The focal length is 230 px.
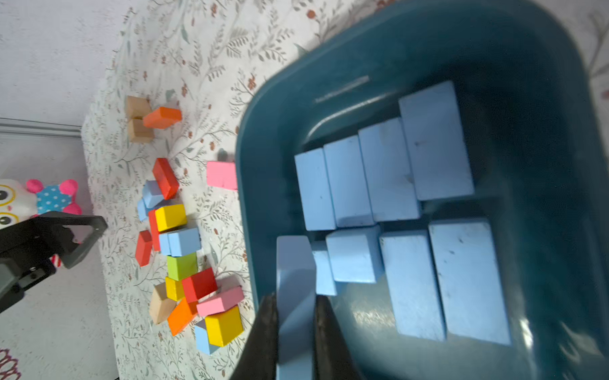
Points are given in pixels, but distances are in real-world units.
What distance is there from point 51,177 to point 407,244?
0.977 metres

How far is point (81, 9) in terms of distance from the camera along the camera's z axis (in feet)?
1.350

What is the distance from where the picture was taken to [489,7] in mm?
81

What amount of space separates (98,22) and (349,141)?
0.617 meters

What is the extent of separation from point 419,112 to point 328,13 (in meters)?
0.114

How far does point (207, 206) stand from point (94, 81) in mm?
580

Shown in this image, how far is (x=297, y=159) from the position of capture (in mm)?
187

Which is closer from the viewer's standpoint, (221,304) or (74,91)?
(221,304)

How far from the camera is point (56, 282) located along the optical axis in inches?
24.15

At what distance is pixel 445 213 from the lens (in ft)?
0.477

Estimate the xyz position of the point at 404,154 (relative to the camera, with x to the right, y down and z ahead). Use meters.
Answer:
(0.062, -0.021, 0.142)

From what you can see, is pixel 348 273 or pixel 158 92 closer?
pixel 348 273

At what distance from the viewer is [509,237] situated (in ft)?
0.427

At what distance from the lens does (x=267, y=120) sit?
16.1cm

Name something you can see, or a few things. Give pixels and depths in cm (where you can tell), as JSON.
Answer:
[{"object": "blue block", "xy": [295, 263], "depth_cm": 8.9}, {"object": "tub", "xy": [534, 89]}]

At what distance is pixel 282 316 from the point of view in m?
0.085

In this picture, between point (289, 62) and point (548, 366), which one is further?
point (289, 62)

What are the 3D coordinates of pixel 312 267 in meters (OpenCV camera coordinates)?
(0.003, 0.027, 0.087)
